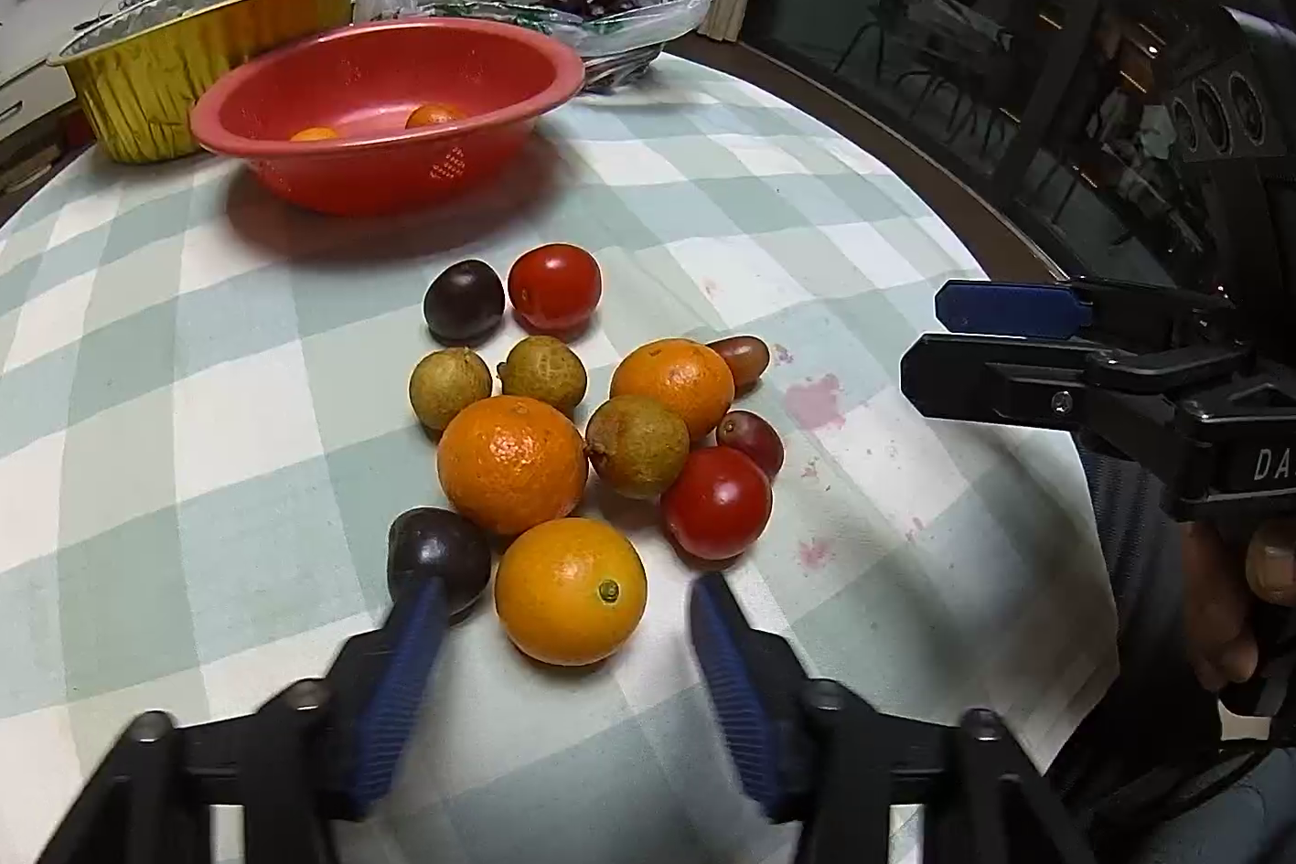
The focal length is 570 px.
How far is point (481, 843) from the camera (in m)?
0.110
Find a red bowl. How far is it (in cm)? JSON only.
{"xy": [355, 80], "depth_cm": 28.2}
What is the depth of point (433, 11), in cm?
27.7
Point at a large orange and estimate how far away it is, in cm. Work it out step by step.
Pixel: (513, 460)
Opposite edges: (441, 487), (580, 436)
Apparent size = √((580 − 441)² + (487 − 436)²) = 148 px
Real size ≈ 3.7 cm
Depth = focal length × real size ÷ apparent size = 570 × 3.7 ÷ 148 = 14.2 cm
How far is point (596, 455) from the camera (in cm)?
14.5
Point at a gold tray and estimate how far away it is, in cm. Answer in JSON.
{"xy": [152, 63], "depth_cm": 20.1}
